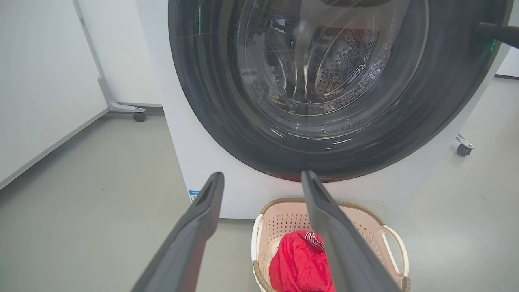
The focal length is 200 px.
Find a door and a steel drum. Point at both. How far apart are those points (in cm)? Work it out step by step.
Door: at (333, 101), depth ≈ 39.5 cm
Steel drum: at (344, 61), depth ≈ 35.2 cm
Difference in the image plane ≈ 6.4 cm
Depth difference = 39.5 − 35.2 = 4.3 cm
Total distance = √(difference in the image plane² + depth difference²) = √(6.4² + 4.3²) = 7.7 cm
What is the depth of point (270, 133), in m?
0.393
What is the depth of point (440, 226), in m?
0.612
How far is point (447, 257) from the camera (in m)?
0.527
